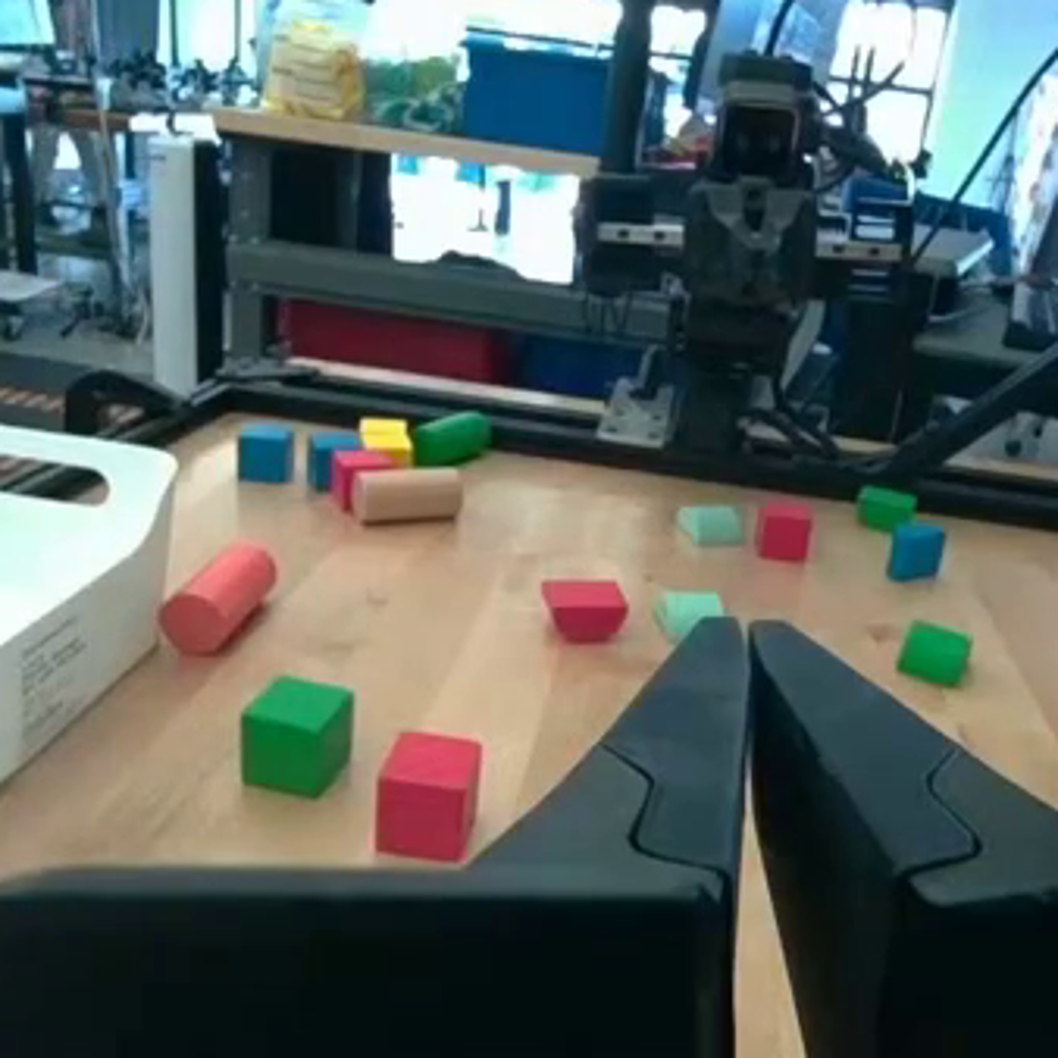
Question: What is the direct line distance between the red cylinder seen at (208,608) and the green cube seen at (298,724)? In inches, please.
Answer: About 4.2 inches.

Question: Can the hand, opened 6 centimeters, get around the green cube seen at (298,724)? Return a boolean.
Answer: True

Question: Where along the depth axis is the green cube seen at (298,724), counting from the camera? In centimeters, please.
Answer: About 35.9 centimeters.

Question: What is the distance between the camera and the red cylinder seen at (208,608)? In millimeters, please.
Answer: About 436 millimeters.

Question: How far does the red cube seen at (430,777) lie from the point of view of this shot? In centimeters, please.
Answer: About 33.8 centimeters.

